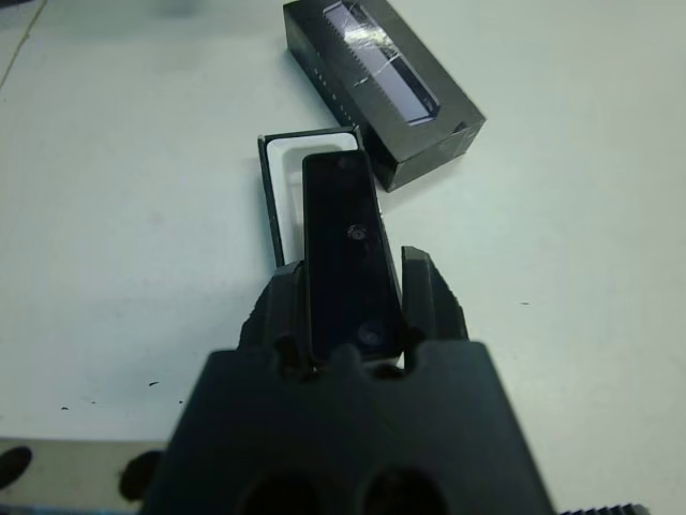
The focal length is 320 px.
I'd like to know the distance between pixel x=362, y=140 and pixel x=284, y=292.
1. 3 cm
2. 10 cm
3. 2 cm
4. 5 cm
2
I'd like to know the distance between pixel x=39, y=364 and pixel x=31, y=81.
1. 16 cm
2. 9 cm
1
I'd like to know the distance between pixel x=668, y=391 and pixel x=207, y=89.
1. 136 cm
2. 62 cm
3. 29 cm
3
